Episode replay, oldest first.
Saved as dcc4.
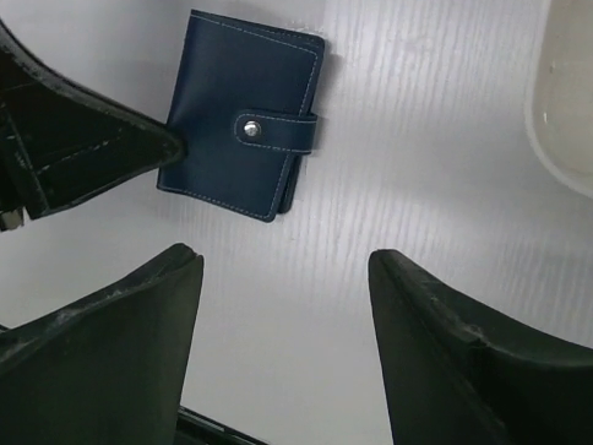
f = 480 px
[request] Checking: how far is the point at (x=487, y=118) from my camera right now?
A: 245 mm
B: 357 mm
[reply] A: 245 mm
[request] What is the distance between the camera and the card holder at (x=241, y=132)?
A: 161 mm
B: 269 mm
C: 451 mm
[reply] B: 269 mm
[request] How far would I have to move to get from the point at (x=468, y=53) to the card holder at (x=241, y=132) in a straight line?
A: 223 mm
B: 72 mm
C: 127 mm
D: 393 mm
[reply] C: 127 mm
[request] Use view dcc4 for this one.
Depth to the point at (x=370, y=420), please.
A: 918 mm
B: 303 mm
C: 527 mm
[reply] B: 303 mm
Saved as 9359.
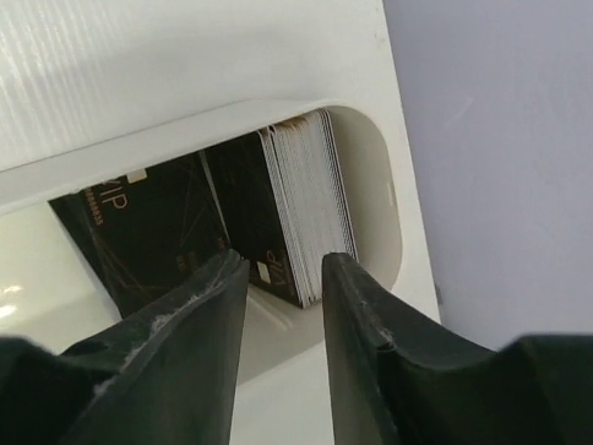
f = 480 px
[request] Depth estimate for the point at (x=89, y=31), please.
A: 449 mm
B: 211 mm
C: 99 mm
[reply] B: 211 mm
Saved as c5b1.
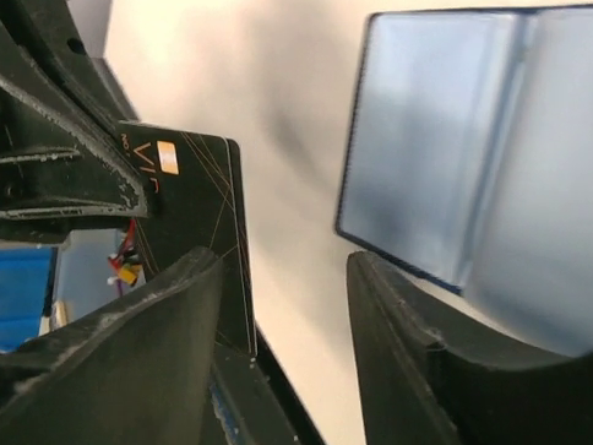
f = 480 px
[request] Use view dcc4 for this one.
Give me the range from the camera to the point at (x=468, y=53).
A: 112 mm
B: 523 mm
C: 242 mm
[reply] C: 242 mm
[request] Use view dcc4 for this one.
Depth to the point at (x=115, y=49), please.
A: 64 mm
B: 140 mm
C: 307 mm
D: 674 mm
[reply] C: 307 mm
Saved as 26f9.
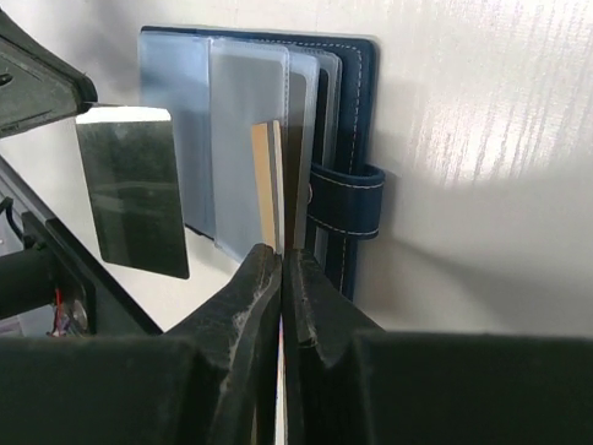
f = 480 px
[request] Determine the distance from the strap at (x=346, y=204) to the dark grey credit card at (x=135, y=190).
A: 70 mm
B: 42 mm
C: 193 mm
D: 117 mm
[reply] D: 117 mm
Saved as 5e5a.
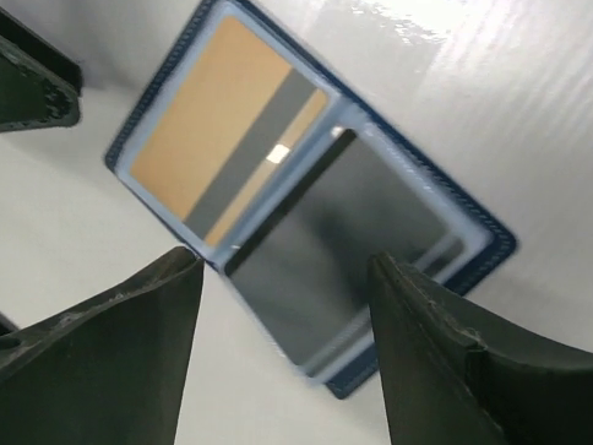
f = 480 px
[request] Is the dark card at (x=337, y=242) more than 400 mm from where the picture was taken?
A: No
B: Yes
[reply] A: No
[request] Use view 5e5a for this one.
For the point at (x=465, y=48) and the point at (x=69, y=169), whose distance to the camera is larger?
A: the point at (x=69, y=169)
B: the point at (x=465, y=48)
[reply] A: the point at (x=69, y=169)
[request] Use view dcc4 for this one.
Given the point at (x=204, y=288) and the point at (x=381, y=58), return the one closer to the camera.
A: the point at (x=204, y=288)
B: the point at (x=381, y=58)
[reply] B: the point at (x=381, y=58)
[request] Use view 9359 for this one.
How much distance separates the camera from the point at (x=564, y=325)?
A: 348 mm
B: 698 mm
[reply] A: 348 mm
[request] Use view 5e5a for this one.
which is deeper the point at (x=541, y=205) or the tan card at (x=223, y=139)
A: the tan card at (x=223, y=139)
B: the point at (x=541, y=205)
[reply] A: the tan card at (x=223, y=139)
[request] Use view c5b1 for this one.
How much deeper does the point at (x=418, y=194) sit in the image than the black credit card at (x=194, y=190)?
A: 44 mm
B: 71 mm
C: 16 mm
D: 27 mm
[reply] D: 27 mm
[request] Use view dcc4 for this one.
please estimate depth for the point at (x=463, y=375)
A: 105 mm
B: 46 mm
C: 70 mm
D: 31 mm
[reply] C: 70 mm
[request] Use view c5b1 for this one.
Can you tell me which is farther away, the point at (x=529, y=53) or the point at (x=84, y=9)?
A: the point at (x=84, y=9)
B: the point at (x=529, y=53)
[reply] A: the point at (x=84, y=9)
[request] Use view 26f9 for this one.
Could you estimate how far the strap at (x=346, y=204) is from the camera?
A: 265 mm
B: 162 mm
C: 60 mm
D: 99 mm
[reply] B: 162 mm
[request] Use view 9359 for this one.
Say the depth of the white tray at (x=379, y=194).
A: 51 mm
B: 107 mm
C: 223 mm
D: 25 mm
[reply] C: 223 mm
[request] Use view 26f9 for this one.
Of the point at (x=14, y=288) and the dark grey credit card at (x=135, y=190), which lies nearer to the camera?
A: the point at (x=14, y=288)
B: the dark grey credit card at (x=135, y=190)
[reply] B: the dark grey credit card at (x=135, y=190)
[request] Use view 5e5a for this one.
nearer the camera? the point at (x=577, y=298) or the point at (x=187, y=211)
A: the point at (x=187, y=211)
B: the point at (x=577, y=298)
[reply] B: the point at (x=577, y=298)
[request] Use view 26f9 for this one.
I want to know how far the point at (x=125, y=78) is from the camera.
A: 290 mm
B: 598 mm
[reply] A: 290 mm
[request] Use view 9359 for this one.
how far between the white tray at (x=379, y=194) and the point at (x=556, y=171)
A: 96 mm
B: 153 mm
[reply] B: 153 mm
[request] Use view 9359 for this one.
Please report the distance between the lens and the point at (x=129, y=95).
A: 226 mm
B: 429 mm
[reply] A: 226 mm
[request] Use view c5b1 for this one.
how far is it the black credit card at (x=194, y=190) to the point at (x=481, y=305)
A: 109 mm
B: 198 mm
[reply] A: 109 mm
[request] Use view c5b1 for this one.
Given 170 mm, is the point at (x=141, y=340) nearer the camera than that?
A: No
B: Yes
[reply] B: Yes
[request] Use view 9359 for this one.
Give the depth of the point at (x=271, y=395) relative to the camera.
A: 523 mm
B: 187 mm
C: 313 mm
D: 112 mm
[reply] C: 313 mm
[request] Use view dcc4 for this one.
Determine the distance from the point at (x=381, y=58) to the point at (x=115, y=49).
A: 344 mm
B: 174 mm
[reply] B: 174 mm
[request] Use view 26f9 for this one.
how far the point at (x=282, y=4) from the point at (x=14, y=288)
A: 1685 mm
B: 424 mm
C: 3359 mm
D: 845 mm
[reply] B: 424 mm
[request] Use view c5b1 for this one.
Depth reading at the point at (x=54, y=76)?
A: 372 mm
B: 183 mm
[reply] B: 183 mm
